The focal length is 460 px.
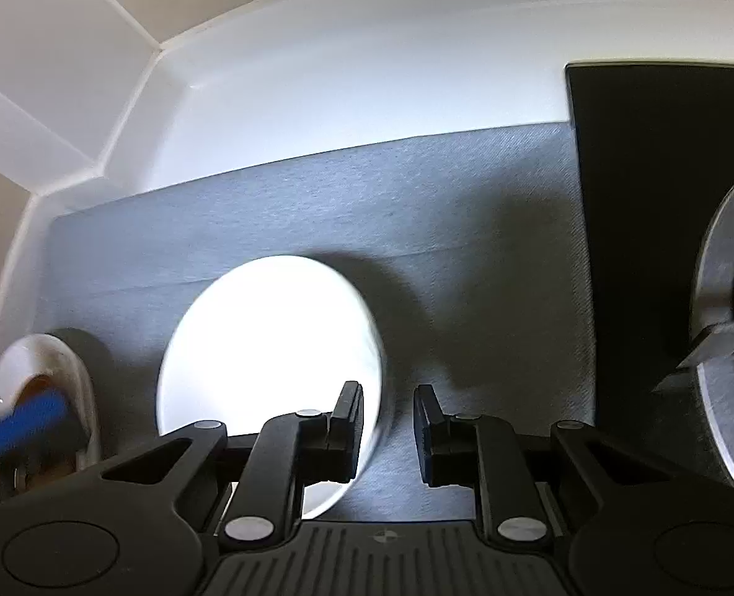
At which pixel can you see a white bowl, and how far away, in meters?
(76, 385), 0.285 meters

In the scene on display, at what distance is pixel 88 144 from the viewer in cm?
33.3

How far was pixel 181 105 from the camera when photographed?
0.411 meters

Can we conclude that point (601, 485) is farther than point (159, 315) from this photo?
No

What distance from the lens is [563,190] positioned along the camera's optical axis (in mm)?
212

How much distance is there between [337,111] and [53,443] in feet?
0.895

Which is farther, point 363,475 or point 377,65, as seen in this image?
point 377,65

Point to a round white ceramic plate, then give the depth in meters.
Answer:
(268, 360), 0.188 meters

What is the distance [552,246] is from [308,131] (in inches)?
7.68

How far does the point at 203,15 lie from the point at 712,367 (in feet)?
1.501

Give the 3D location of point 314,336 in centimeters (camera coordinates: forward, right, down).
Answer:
(18.4, -2.1, 1.5)

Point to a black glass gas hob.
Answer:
(634, 168)

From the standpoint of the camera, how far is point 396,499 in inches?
7.89

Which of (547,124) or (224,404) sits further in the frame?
(547,124)

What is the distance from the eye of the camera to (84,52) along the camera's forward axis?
12.13 inches

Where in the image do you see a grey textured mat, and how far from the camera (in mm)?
(454, 218), 236 mm

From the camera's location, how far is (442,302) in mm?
224

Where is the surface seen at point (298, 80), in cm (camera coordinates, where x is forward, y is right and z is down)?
(34.4, -5.7, -17.7)

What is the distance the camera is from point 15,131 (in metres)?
0.294

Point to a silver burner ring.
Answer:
(727, 267)

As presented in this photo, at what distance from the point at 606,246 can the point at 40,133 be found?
0.418 metres

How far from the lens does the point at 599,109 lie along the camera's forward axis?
0.731 ft
